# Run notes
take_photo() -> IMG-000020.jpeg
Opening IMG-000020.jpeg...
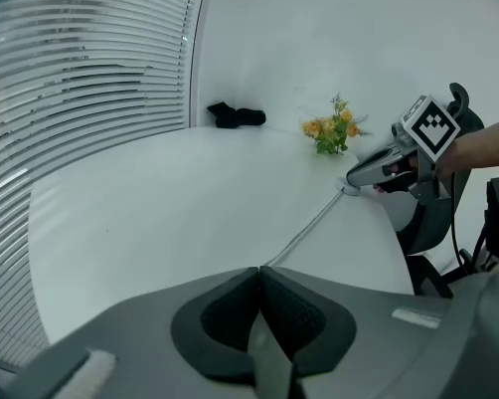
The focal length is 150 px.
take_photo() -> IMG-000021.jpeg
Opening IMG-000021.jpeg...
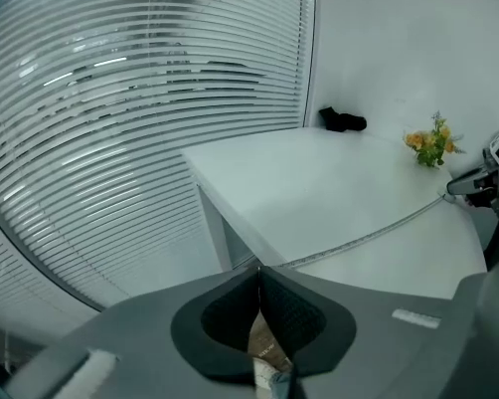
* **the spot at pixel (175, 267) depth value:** 50.9 cm
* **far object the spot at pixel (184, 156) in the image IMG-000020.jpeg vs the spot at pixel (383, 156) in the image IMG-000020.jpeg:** the spot at pixel (184, 156) in the image IMG-000020.jpeg
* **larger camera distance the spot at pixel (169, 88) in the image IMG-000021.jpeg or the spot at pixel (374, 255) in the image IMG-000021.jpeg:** the spot at pixel (169, 88) in the image IMG-000021.jpeg
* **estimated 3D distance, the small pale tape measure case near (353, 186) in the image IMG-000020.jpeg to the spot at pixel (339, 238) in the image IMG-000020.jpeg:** 14.2 cm
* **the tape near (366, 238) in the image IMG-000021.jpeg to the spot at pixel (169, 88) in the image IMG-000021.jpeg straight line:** 43.8 cm
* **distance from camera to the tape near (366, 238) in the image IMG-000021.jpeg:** 13.1 cm
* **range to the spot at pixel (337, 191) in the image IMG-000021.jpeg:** 20.1 cm
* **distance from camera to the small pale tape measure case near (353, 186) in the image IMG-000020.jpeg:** 24.2 cm
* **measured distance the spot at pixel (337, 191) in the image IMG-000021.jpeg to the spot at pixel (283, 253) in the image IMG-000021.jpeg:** 14.0 cm
